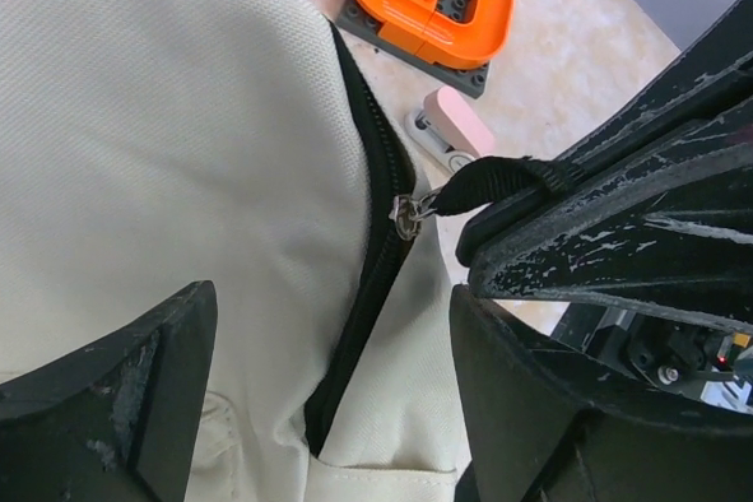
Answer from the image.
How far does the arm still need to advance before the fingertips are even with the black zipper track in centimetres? approx. 1.4 cm
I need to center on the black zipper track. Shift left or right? right
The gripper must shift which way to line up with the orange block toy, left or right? right
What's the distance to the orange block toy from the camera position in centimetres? approx. 41.0 cm
